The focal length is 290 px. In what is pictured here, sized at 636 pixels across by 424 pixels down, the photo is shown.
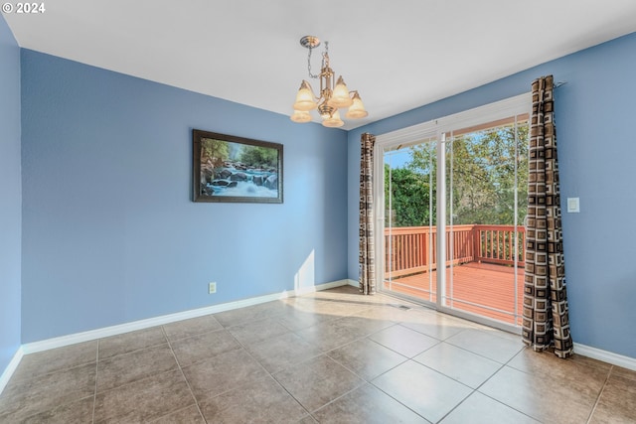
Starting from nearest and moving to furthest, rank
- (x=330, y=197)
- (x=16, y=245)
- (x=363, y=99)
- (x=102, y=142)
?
(x=16, y=245) < (x=102, y=142) < (x=363, y=99) < (x=330, y=197)

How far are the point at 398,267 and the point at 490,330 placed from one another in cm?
145

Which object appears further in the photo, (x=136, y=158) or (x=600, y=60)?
(x=136, y=158)

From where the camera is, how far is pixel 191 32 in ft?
7.02

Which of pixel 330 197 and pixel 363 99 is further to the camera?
pixel 330 197

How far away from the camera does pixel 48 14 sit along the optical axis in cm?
194

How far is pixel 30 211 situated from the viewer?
2.38 m

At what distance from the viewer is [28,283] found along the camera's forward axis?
2.38 m

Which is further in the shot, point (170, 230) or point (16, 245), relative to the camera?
point (170, 230)

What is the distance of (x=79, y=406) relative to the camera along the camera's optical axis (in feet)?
5.78

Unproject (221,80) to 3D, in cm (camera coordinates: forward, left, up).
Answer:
(291, 97, 131)

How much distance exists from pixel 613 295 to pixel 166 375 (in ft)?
11.1

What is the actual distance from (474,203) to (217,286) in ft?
9.88

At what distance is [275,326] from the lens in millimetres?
2947

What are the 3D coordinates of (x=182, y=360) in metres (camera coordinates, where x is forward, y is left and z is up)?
(2.28, 1.07, -1.17)

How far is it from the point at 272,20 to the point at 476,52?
1.66m

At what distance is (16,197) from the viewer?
2.25 meters

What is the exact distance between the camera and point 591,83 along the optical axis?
7.54 ft

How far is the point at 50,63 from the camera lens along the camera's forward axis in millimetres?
2445

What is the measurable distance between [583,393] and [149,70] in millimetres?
4177

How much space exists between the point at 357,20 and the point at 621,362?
3151mm

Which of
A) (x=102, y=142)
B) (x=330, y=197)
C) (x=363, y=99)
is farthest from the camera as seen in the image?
(x=330, y=197)

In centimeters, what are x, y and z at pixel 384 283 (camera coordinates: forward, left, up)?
(418, -95, -103)
